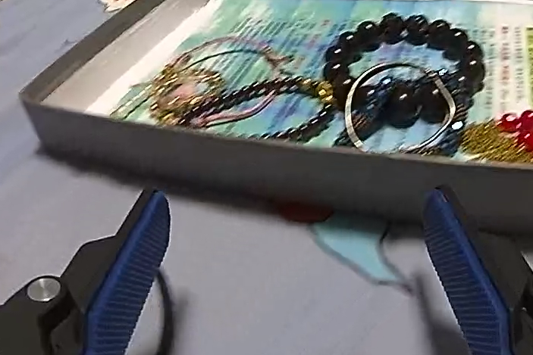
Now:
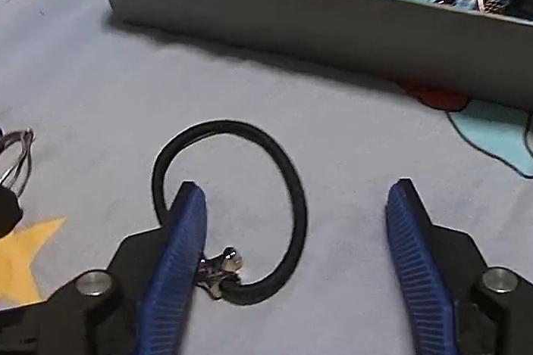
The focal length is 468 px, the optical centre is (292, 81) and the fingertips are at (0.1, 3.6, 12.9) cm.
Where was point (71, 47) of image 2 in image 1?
[8, 172]
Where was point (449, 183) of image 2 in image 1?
[300, 292]
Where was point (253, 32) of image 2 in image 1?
[151, 163]
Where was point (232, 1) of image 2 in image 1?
[130, 139]
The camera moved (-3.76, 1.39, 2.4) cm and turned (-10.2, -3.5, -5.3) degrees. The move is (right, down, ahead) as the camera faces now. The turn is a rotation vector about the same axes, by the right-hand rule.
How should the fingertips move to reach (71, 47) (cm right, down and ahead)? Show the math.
Same point in image 1: (8, 172)
Lens distortion: too large to triangulate
Depth by eye ≈ 20.5 cm
Right of the camera ≈ -10.5 cm
Down from the camera ≈ -1.6 cm
From the fingertips = (right, down, depth) - fingertips = (-10.5, -1.6, 20.5) - (0.1, 3.6, 12.9) = (-10.6, -5.2, 7.6) cm
If I closed now, would that point be between the fingertips? no
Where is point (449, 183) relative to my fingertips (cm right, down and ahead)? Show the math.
Same point in image 1: (300, 292)
Lens distortion: too large to triangulate
Depth by eye ≈ 12.2 cm
Right of the camera ≈ 4.3 cm
Down from the camera ≈ 2.8 cm
From the fingertips = (right, down, depth) - fingertips = (4.3, 2.8, 12.2) - (0.1, 3.6, 12.9) = (4.2, -0.8, -0.7) cm
If I closed now, would that point be between the fingertips? maybe
